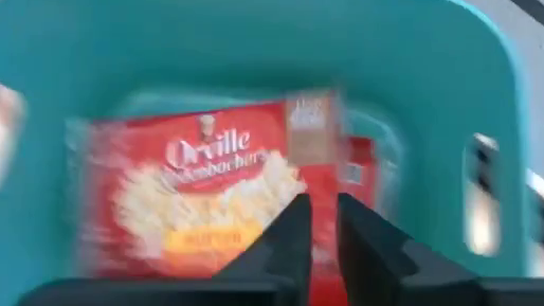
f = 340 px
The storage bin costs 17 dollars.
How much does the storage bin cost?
The storage bin costs 17 dollars.
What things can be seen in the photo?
A teal bin, red Orville Redenbacher's popcorn packaging and dark gripper fingers are in view.
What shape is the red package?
Roughly rectangular
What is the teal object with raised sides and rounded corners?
It is a plastic bin.
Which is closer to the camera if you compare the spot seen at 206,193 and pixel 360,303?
pixel 360,303
